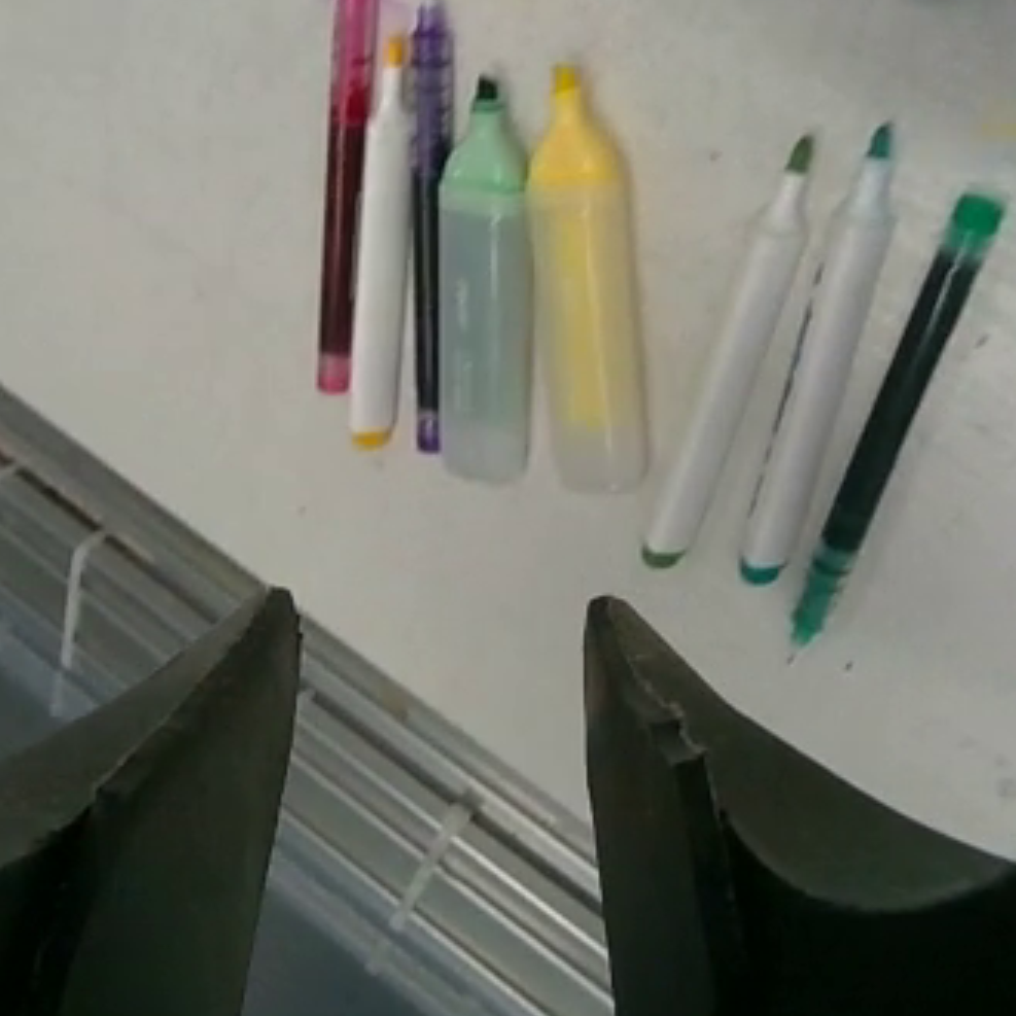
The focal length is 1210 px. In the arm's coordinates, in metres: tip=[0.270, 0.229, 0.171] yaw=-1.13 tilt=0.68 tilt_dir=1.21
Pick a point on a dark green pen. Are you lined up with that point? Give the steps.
Dark green pen: at (897, 412)
Where the gripper would land if lowered straight down: (792, 326)
Error right in the picture ≈ 0.025 m
Error up in the picture ≈ -0.016 m
Picture right, in the arm's axes = (cos(yaw), sin(yaw)) = (cos(-1.13), sin(-1.13)) = (0.427, -0.904)
Picture up, in the arm's axes = (-sin(yaw), cos(yaw)) = (0.904, 0.427)
Move = error right × picture right + error up × picture up = 0.025 × (0.427, -0.904) + (-0.016) × (0.904, 0.427) = (-0.004, -0.029) m
Target = tip + move = (0.270, 0.229) + (-0.004, -0.029) = (0.266, 0.200) m
Length of the move = √((-0.004)² + (-0.029)²) = 0.029 m
Lined up (within 0.02 m)? 0.029 ≥ 0.02, so no
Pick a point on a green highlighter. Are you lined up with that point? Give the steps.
Green highlighter: at (483, 285)
Where the gripper would land if lowered straight down: (792, 326)
Error right in the picture ≈ -0.076 m
Error up in the picture ≈ 0.000 m
Picture right, in the arm's axes = (cos(yaw), sin(yaw)) = (cos(-1.13), sin(-1.13)) = (0.427, -0.904)
Picture up, in the arm's axes = (-sin(yaw), cos(yaw)) = (0.904, 0.427)
Move = error right × picture right + error up × picture up = -0.076 × (0.427, -0.904) + 0.000 × (0.904, 0.427) = (-0.032, 0.069) m
Target = tip + move = (0.270, 0.229) + (-0.032, 0.069) = (0.238, 0.298) m
Length of the move = √((-0.032)² + 0.069²) = 0.076 m
Lined up (within 0.02 m)? 0.076 ≥ 0.02, so no
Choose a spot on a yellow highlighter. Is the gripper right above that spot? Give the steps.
Yellow highlighter: at (582, 285)
Where the gripper would land if lowered straight down: (792, 326)
Error right in the picture ≈ -0.049 m
Error up in the picture ≈ 0.004 m
Picture right, in the arm's axes = (cos(yaw), sin(yaw)) = (cos(-1.13), sin(-1.13)) = (0.427, -0.904)
Picture up, in the arm's axes = (-sin(yaw), cos(yaw)) = (0.904, 0.427)
Move = error right × picture right + error up × picture up = -0.049 × (0.427, -0.904) + 0.004 × (0.904, 0.427) = (-0.017, 0.046) m
Target = tip + move = (0.270, 0.229) + (-0.017, 0.046) = (0.253, 0.275) m
Length of the move = √((-0.017)² + 0.046²) = 0.049 m
Lined up (within 0.02 m)? 0.049 ≥ 0.02, so no
